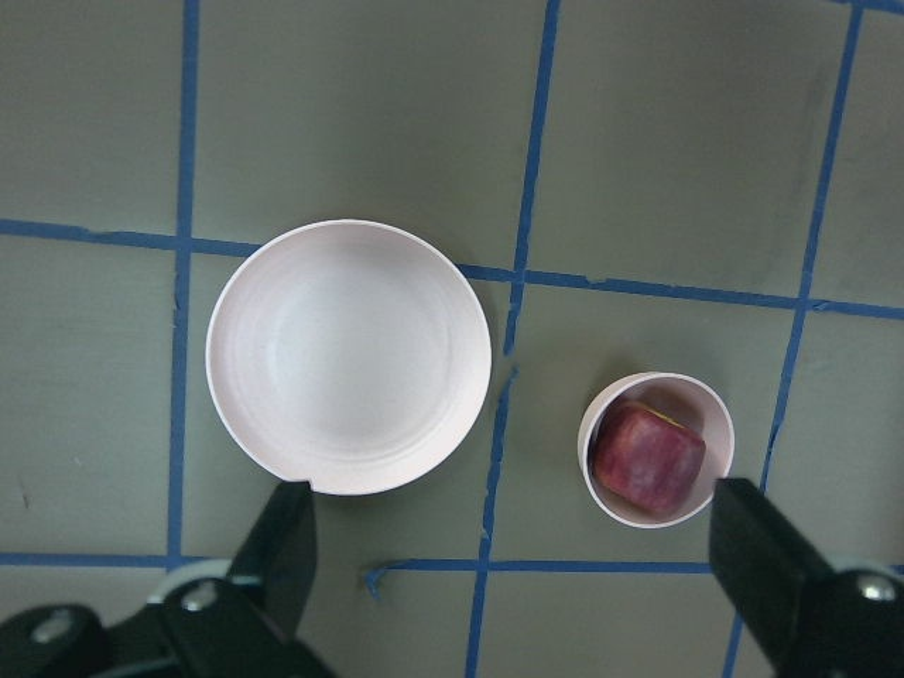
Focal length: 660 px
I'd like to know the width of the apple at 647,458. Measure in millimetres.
78 millimetres

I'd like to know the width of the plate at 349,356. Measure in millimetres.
197 millimetres

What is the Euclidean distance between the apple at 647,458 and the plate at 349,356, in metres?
0.231 metres

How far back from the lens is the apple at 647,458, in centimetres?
48.3 centimetres

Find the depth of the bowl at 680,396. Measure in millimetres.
519 millimetres

